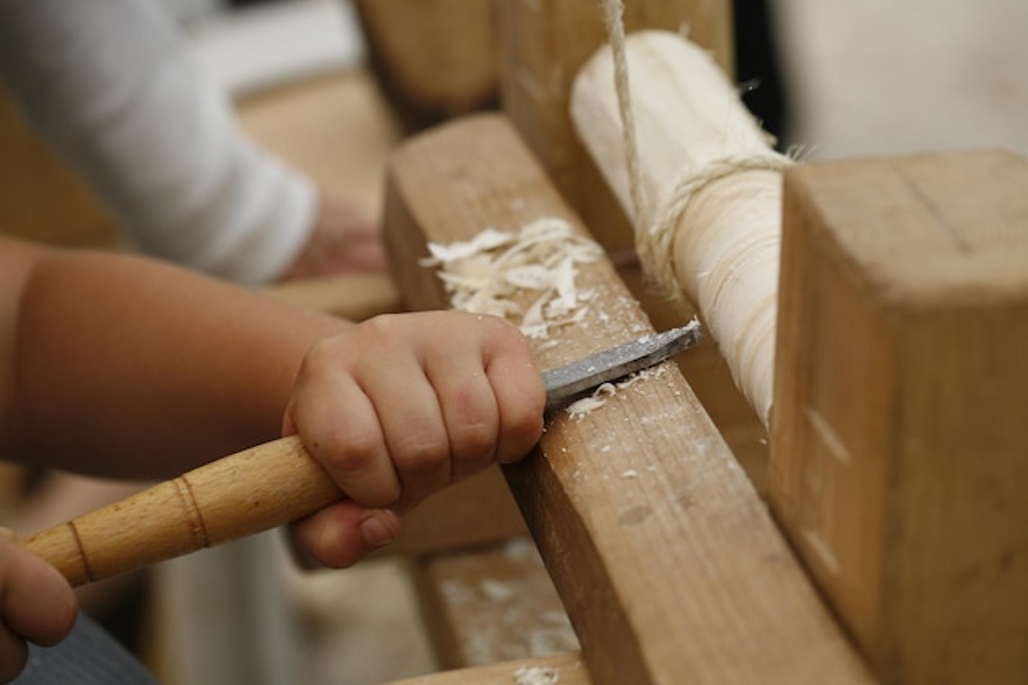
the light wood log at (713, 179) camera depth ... 32.3 inches.
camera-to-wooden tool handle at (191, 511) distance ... 28.3 inches.
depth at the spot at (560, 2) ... 36.4 inches.
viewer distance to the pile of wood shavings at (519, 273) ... 33.5 inches.
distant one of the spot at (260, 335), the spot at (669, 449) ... The spot at (260, 335).
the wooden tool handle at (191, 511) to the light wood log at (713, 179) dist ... 10.1 inches.
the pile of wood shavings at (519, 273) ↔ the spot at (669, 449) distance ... 6.4 inches.
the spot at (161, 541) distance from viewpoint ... 28.3 inches.
